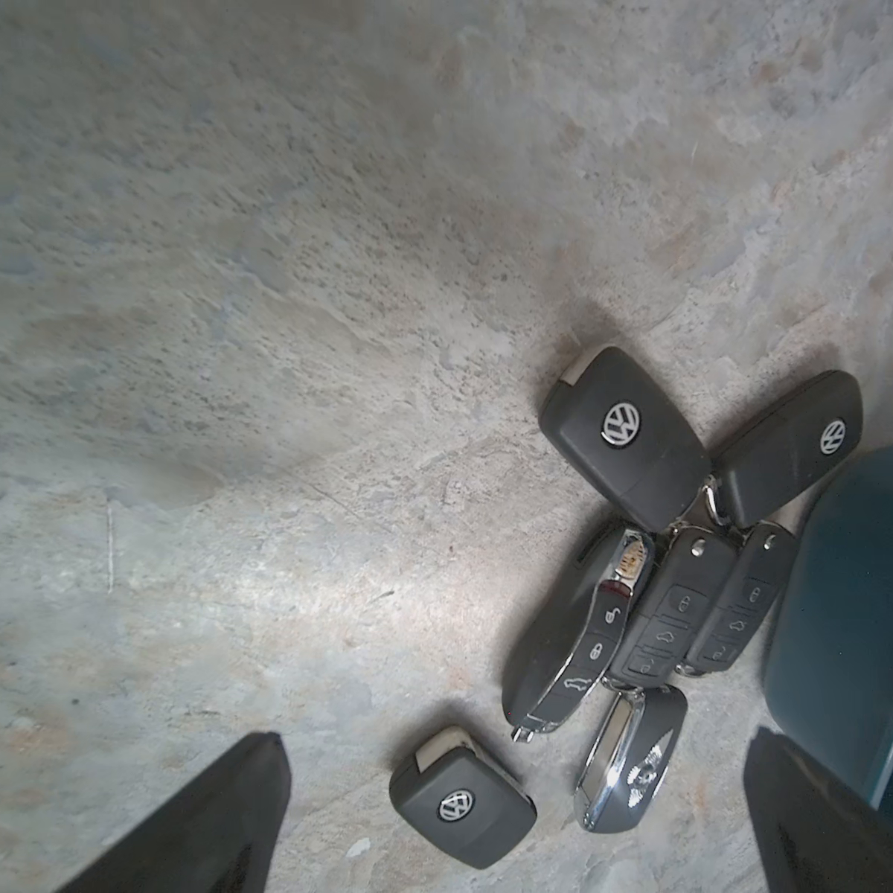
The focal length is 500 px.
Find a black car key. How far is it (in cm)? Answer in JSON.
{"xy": [609, 420], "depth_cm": 14.3}
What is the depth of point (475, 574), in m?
0.163
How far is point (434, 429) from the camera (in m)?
0.141
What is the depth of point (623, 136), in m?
0.133
